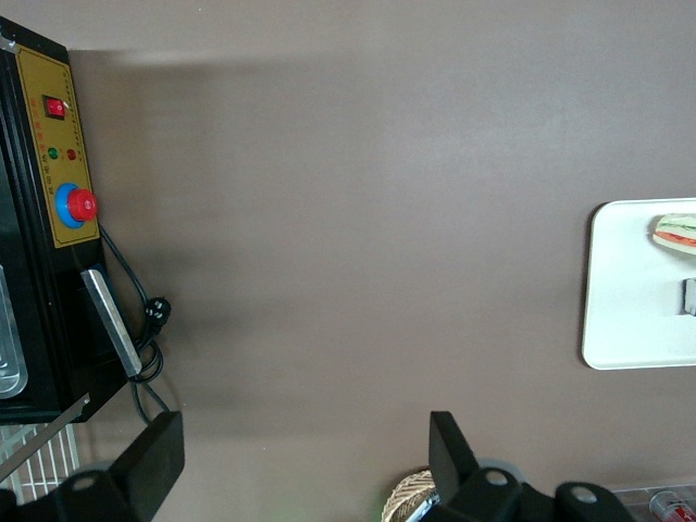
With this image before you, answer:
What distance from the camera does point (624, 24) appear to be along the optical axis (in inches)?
21.83

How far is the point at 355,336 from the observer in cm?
63.7

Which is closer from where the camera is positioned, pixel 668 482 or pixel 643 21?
pixel 643 21

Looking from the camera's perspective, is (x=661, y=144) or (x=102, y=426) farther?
(x=102, y=426)

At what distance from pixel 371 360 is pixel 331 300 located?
11.4cm

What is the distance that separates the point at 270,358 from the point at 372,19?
495 millimetres

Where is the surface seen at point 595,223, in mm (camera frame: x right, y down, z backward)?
(350, -62, -601)

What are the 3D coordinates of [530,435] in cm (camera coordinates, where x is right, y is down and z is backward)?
(29.0, 27.3, -67.9)

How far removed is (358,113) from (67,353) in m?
0.467

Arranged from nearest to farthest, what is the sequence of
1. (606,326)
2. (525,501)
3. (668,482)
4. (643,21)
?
(525,501) < (643,21) < (606,326) < (668,482)

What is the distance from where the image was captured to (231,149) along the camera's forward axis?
576mm

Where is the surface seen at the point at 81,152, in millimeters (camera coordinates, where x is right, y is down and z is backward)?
(-349, -147, -542)

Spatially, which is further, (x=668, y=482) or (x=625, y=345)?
(x=668, y=482)

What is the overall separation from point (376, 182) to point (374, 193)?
0.015 m

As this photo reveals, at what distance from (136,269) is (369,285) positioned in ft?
1.104

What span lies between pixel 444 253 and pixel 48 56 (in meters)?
0.552

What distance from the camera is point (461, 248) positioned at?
2.004ft

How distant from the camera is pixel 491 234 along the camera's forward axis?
1.991ft

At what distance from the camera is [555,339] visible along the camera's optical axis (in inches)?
25.41

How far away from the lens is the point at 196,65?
555 mm

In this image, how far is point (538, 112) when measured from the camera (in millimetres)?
574

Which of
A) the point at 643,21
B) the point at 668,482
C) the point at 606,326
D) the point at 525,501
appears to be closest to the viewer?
the point at 525,501

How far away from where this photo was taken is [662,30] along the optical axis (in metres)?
0.559
